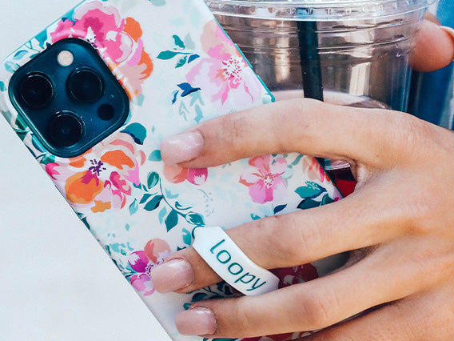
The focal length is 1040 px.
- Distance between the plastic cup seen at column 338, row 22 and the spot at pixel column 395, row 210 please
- About 0.073 meters, straight-line.
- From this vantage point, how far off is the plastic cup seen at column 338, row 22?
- The plastic cup seen at column 338, row 22 sits about 0.379 meters away.
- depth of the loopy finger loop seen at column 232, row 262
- I'd say 0.369 meters.
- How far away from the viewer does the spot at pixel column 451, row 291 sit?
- Maybe 0.374 meters.
